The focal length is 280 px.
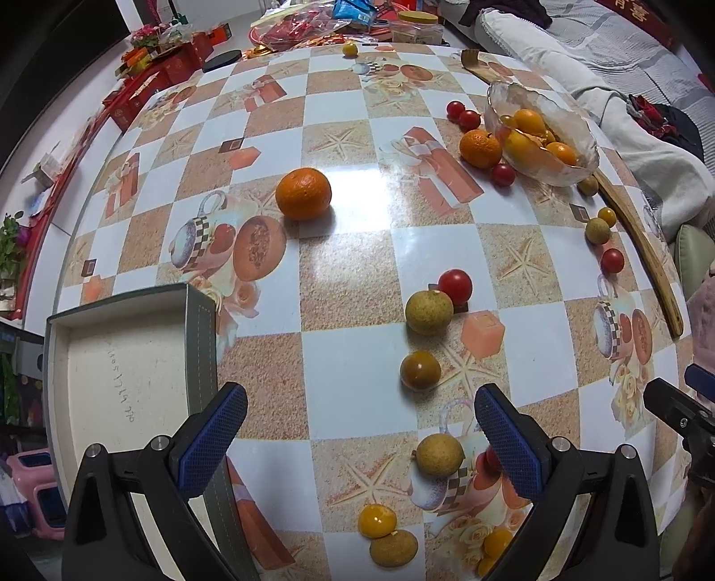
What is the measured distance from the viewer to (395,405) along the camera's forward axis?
0.498 feet

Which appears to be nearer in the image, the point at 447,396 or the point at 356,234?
the point at 447,396

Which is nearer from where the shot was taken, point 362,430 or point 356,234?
point 362,430

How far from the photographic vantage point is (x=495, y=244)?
0.18m

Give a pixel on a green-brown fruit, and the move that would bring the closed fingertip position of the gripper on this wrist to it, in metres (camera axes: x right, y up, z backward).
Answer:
(429, 312), offset (0.037, 0.031, -0.013)

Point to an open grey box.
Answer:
(125, 380)

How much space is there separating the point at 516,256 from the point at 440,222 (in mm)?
63

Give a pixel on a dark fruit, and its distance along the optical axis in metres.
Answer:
[420, 370], 0.139 metres

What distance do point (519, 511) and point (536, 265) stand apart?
17.9 centimetres

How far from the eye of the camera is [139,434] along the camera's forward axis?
0.14 meters

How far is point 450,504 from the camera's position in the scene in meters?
0.13

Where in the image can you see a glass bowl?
(543, 134)

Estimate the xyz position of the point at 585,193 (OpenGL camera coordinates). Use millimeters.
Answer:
(228, 113, -192)

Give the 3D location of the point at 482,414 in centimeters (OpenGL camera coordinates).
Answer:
(5.0, -4.4, -9.9)

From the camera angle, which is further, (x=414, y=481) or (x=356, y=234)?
(x=356, y=234)

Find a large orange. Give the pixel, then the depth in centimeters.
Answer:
(303, 193), 16.2 centimeters

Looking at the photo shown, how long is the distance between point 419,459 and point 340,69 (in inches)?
16.13

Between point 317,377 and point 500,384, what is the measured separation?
114 millimetres

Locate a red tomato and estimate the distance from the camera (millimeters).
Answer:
(455, 286), 153 millimeters

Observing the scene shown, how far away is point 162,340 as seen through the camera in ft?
0.53

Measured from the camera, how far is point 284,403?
153mm

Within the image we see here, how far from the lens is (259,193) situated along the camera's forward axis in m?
0.20

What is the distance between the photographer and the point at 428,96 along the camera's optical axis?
0.767ft
